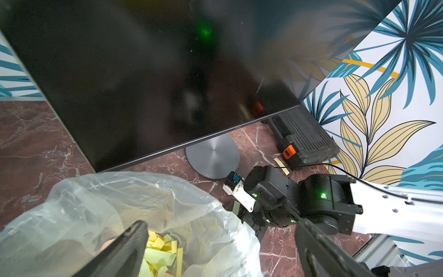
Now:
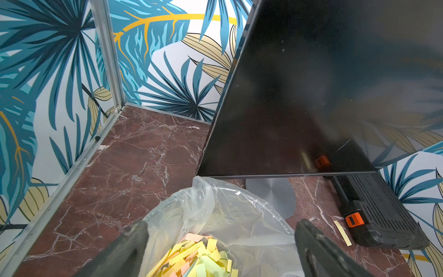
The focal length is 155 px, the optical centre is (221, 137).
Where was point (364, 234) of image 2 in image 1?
[297, 161]
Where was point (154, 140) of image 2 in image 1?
[48, 140]
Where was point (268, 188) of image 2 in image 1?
[211, 150]
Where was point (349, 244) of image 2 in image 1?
[288, 173]
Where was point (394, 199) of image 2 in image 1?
[316, 124]
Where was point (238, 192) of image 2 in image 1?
[132, 180]
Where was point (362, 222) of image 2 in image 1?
[294, 152]
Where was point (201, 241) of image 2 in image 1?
hidden
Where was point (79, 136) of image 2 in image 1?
out of view
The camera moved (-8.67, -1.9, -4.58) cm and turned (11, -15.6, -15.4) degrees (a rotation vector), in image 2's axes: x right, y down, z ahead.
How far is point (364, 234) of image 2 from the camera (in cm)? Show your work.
In image 1: (297, 161)
Lens distortion: small, but non-square pixels can throw off triangulation
Estimated depth ≈ 51.6 cm
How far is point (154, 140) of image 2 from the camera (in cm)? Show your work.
In image 1: (48, 140)
Lens distortion: small
With the camera's turn undone = (48, 140) rotated by (-11, 15.6, 15.4) degrees = (123, 134)
Disparity in x = 123 − 154 = -31 px
Pixels from centre = 123 − 221 = -98 px
Depth = (focal length × move right − pixels from centre × move ahead) / disparity = (155 × (-8.67) − (-98) × (-4.58)) / (-31) = (-1343.85 − 448.84) / (-31) = -1792.69 / (-31) = 57.8 cm
